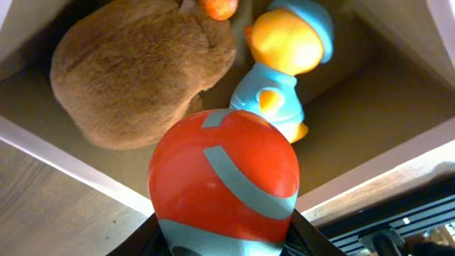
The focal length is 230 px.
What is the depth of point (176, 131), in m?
0.077
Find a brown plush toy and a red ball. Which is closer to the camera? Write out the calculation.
Brown plush toy: pixel (146, 53), depth ~ 11.9 cm
Red ball: pixel (223, 171), depth ~ 6.6 cm
Compare the depths: 6.6 < 11.9
Answer: red ball
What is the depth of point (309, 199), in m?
0.154
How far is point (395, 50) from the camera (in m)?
0.149
